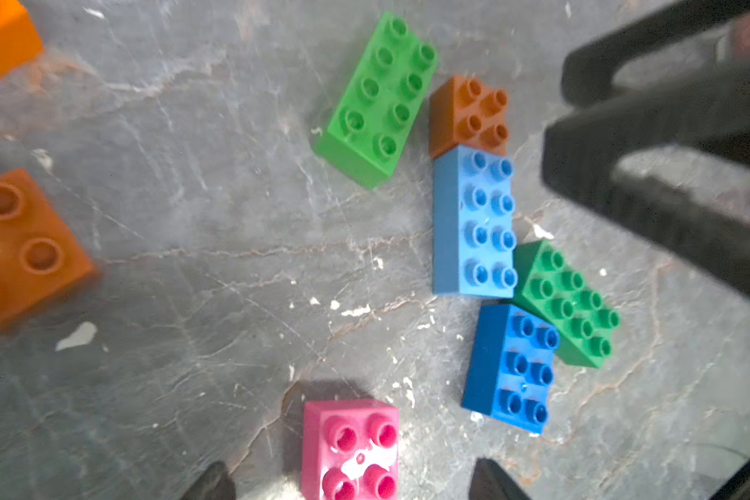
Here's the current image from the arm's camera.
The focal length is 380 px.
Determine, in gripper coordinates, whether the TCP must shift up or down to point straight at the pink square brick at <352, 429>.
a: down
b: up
a
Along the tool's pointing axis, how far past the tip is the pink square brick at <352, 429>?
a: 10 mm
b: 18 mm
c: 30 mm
c
